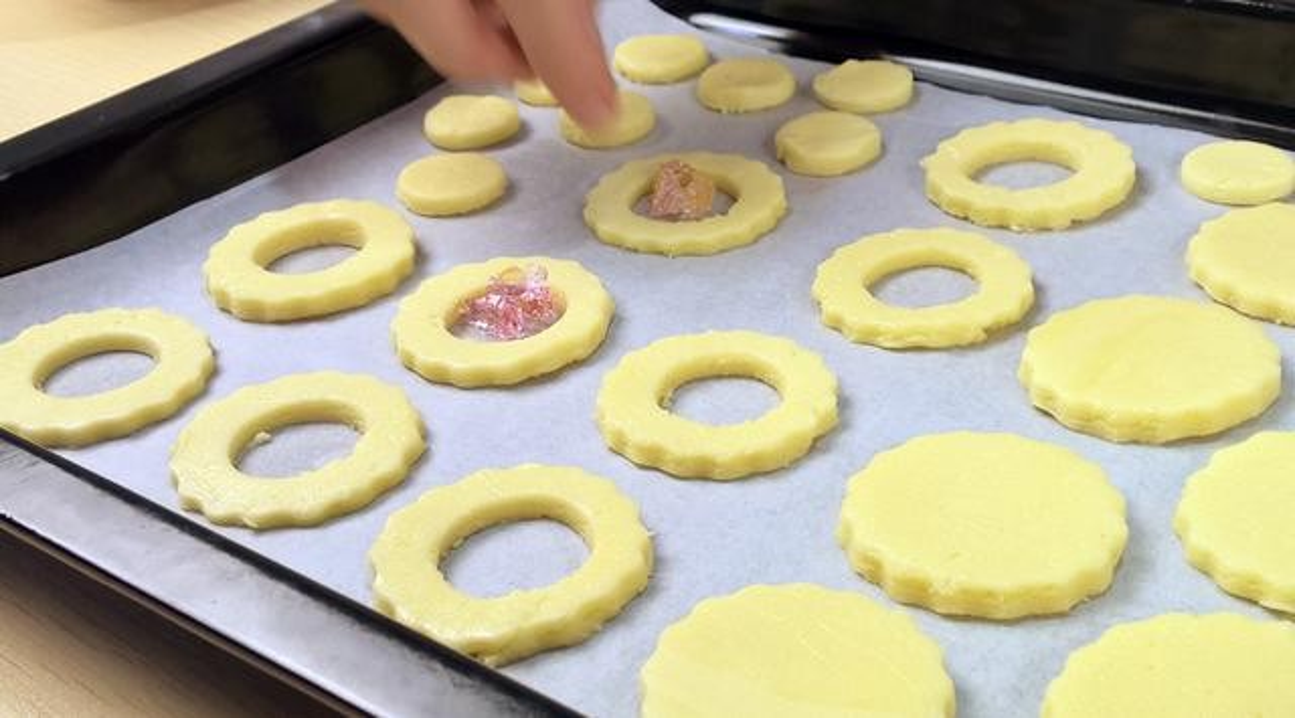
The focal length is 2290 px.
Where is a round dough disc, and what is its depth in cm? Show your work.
Position in the image: (984, 524)
Endpoints: (842, 516), (1128, 534)
Size in the image = √((1128 - 842)² + (534 - 516)²) = 287 px
Actual size ≈ 6.1 cm
Distance from the camera = focal length · actual size / size in the image = 2290 · 6.1 / 287 = 48.7 cm
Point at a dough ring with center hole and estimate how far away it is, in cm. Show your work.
Position in the image: (516, 609)
Endpoints: (373, 579), (650, 545)
Size in the image = √((650 - 373)² + (579 - 545)²) = 279 px
Actual size ≈ 5.9 cm
Distance from the camera = focal length · actual size / size in the image = 2290 · 5.9 / 279 = 48.4 cm
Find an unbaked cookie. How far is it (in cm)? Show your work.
Position in the image: (1150, 369)
Endpoints: (1020, 367), (1279, 371)
Size in the image = √((1279 - 1020)² + (371 - 367)²) = 259 px
Actual size ≈ 6.0 cm
Distance from the camera = focal length · actual size / size in the image = 2290 · 6.0 / 259 = 53.1 cm
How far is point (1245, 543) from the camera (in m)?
0.476
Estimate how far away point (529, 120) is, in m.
0.696
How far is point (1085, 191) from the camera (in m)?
0.604
